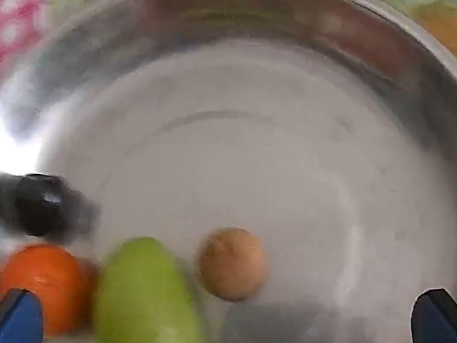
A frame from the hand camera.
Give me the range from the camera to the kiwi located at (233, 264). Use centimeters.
roughly 15.0 cm
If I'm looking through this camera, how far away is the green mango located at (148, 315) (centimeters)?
roughly 13.5 cm
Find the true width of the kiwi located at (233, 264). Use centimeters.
roughly 2.6 cm
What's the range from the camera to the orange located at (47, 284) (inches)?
roughly 5.8 in
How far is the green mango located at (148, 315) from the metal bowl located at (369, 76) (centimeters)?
roughly 13.5 cm
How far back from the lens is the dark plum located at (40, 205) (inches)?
roughly 6.7 in
